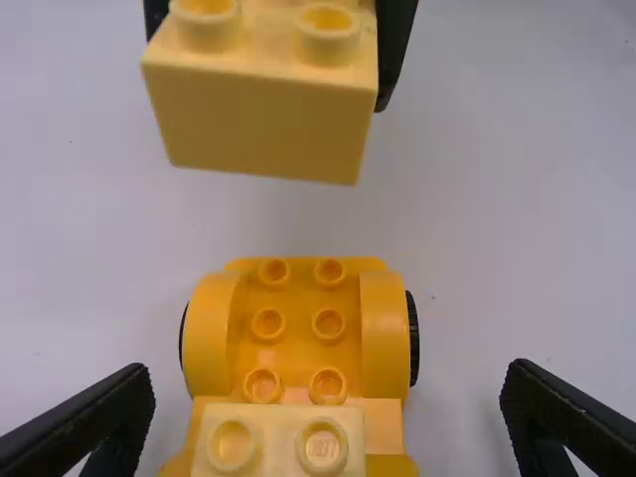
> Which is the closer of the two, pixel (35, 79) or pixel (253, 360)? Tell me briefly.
That would be pixel (253, 360).
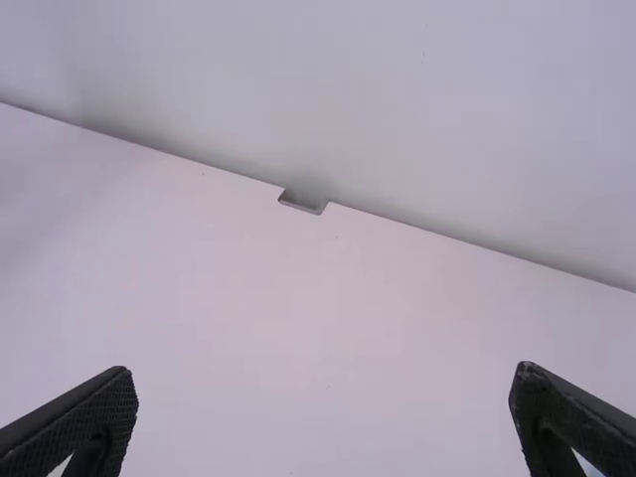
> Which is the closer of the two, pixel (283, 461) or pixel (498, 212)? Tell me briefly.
That would be pixel (283, 461).
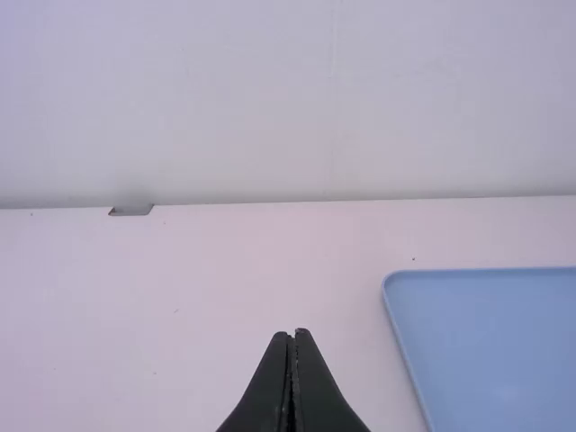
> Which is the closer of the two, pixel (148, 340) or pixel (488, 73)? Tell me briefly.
That would be pixel (148, 340).
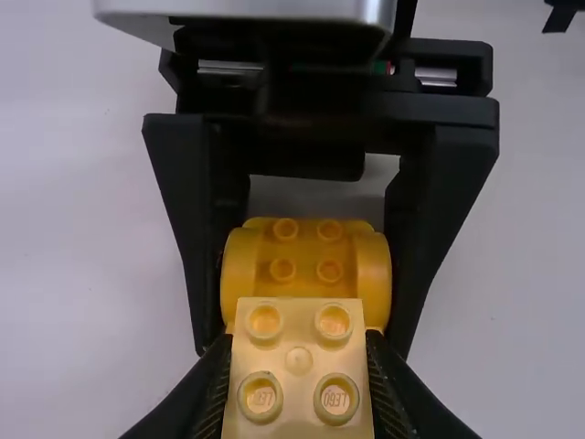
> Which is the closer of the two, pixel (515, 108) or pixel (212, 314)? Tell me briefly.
That would be pixel (212, 314).
